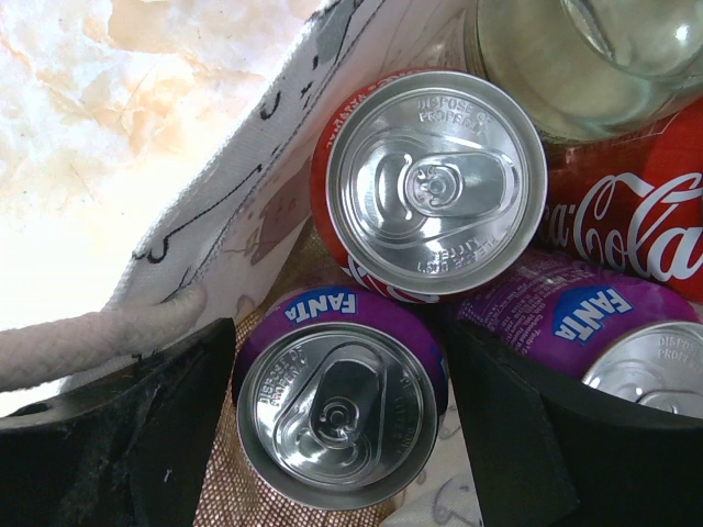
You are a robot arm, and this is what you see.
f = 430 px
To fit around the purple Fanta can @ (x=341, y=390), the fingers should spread 5.7 centimetres.
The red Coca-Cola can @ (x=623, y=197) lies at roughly 11.9 centimetres from the camera.
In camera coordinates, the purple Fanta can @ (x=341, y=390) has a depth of 10.9 centimetres.
